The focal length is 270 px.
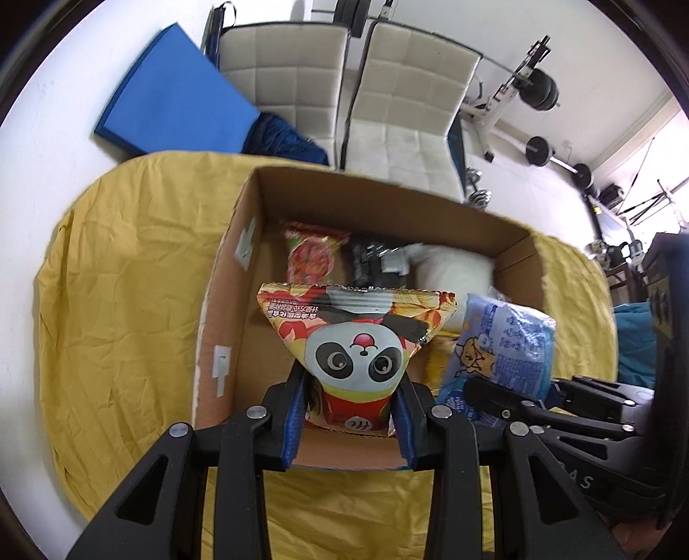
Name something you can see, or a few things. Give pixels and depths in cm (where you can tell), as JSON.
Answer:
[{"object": "blue mat", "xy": [172, 94]}, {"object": "panda snack bag", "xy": [357, 340], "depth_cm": 9.5}, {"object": "open cardboard box", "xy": [224, 301], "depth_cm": 22.0}, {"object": "yellow cloth", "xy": [120, 301], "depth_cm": 25.0}]

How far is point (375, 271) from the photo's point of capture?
0.305 m

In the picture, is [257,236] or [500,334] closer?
[500,334]

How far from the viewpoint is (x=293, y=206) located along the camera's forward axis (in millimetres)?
280

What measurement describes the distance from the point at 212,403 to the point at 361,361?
0.180 metres

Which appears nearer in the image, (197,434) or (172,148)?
(197,434)

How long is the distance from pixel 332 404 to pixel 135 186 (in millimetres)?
438

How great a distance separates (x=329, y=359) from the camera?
94mm

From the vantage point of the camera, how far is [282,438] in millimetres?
67

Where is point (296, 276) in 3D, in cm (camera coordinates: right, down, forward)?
(-5.3, -1.6, 27.0)

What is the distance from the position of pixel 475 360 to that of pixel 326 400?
0.291ft

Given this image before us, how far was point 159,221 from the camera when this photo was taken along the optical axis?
295 millimetres

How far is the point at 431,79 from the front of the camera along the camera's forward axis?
2.175ft

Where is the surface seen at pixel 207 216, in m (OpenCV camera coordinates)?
(-0.190, -0.103, 0.314)

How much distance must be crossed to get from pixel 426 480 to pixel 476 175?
5.167 ft

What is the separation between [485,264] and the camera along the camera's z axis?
0.301 metres

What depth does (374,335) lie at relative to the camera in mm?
96

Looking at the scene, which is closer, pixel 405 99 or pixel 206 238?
pixel 206 238
